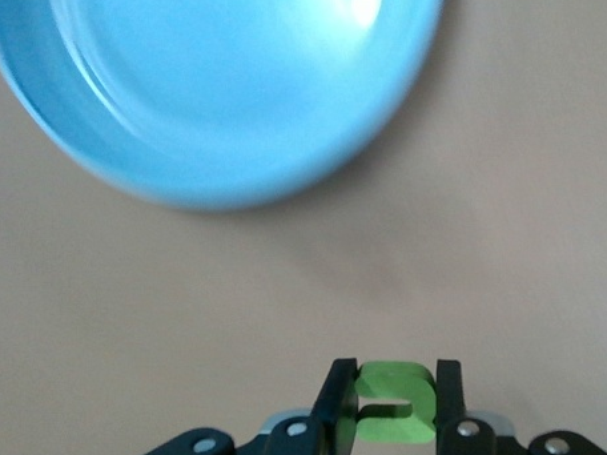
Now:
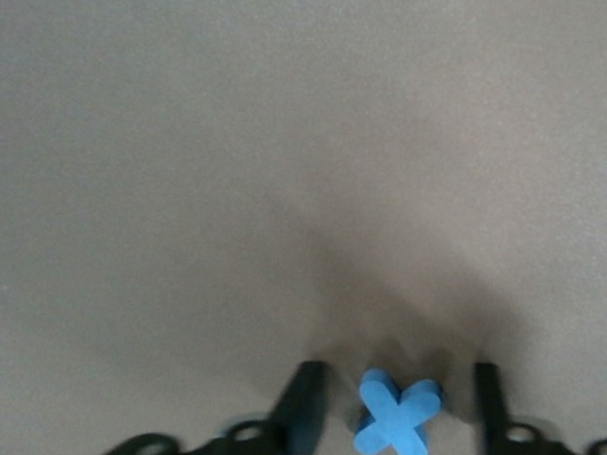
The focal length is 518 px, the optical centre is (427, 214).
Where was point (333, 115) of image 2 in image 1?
out of view
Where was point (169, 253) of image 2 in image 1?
out of view
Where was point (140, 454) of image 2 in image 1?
on the gripper
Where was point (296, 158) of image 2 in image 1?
out of view
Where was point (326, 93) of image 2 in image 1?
out of view
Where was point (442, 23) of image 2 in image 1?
out of view
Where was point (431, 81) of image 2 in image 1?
out of view
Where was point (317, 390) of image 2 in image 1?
on the gripper
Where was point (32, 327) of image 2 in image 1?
out of view
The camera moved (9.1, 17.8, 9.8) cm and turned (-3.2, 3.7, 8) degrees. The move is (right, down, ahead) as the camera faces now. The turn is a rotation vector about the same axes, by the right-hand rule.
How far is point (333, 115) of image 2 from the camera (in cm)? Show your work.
Match in image 1: out of view, so can't triangulate
Depth ≈ 14.3 cm
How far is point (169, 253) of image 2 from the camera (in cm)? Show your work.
Match in image 1: out of view, so can't triangulate
Depth ≈ 15.1 cm
